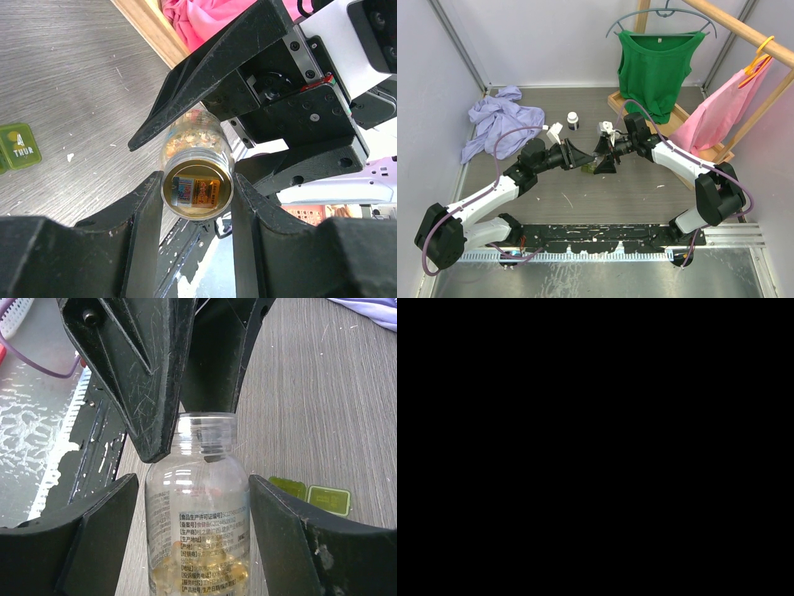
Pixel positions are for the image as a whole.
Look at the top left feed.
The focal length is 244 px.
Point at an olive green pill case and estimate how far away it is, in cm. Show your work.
Pixel: (19, 146)
Edge pixels: (11, 124), (21, 168)
Size in the image = √((21 − 11)² + (168 − 124)²) = 45 px
Physical size ≈ 4.1 cm
Depth = focal length × physical size ÷ size in the image = 244 × 4.1 ÷ 45 = 22.2 cm
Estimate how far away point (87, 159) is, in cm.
30.3
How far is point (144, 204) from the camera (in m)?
0.094
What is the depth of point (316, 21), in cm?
13.7
